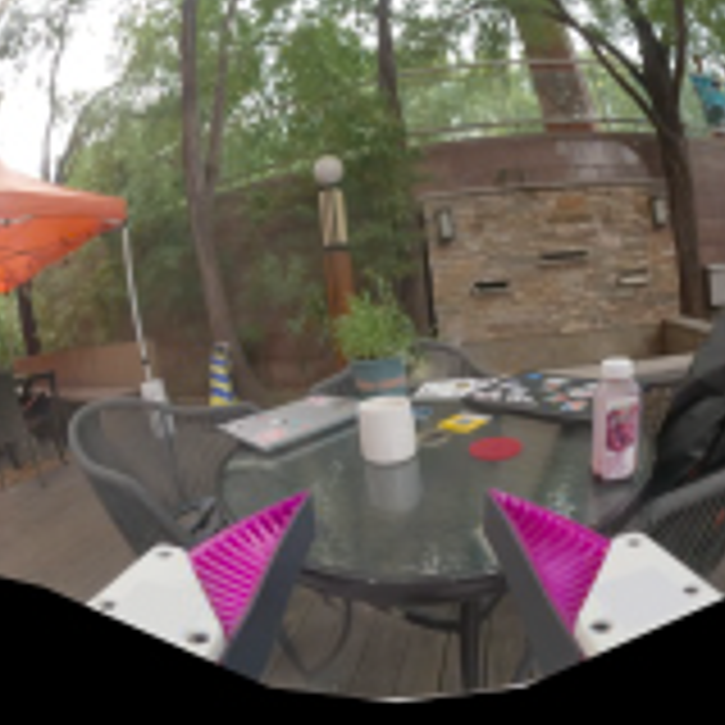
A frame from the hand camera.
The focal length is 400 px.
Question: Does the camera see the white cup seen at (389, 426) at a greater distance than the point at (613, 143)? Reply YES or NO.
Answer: NO.

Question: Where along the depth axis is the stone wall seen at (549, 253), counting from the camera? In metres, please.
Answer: In camera coordinates, the stone wall seen at (549, 253) has a depth of 3.07 m.

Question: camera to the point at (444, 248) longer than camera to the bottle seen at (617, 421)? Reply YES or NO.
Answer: YES.

